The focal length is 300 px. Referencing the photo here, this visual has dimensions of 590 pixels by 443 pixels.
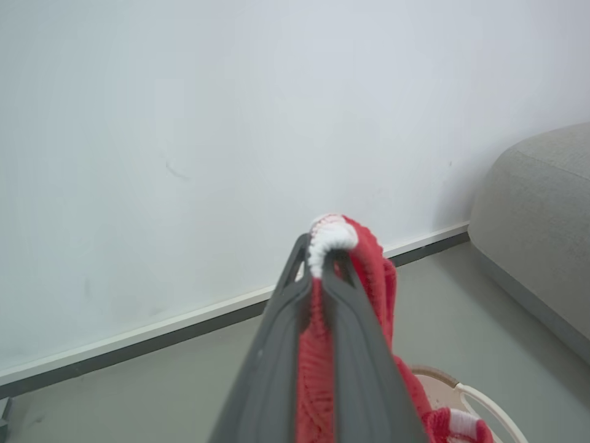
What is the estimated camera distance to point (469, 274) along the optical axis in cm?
69.2

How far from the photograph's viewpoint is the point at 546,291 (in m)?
0.478

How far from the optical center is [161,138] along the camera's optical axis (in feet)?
1.399

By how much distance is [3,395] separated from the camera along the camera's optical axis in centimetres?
52.9

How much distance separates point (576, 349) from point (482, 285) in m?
0.214

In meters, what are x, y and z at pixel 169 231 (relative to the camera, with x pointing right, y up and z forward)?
(-0.204, -0.017, 0.500)

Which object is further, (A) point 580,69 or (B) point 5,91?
(A) point 580,69

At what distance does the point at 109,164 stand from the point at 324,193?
34.4 cm

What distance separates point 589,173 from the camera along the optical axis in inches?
16.03

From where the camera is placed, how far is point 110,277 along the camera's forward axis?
19.91 inches

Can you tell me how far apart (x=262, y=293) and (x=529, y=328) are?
0.537 metres

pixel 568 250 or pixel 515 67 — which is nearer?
pixel 568 250

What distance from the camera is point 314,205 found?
0.573 meters

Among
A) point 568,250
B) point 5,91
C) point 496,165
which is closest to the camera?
point 5,91

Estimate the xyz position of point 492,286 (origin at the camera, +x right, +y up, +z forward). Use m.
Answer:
(0.446, -0.148, 0.651)

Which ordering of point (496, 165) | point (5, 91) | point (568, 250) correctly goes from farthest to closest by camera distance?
point (496, 165) > point (568, 250) > point (5, 91)

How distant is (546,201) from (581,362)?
0.305 meters

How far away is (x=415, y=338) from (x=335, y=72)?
0.507 meters

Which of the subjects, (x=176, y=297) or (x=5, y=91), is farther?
(x=176, y=297)

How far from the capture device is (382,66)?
0.476 meters

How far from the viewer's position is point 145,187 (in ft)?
1.483

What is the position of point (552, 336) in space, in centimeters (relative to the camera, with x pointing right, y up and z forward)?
(49.1, -22.1, 53.6)

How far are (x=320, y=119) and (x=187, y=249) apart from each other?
12.42 inches
